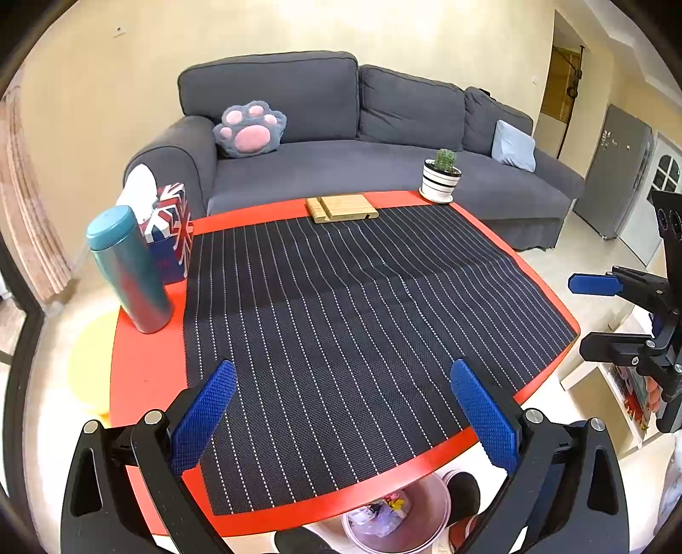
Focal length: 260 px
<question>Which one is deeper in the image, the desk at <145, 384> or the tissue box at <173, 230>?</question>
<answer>tissue box</answer>
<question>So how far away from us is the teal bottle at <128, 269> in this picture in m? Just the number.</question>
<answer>0.213</answer>
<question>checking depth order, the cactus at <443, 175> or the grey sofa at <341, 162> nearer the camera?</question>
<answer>cactus</answer>
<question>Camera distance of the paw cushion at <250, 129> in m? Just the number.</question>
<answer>0.788</answer>
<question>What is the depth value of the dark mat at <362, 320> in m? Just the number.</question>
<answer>0.325</answer>
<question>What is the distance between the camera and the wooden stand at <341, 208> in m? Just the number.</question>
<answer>0.493</answer>
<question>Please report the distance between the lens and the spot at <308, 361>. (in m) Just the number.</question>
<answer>0.279</answer>
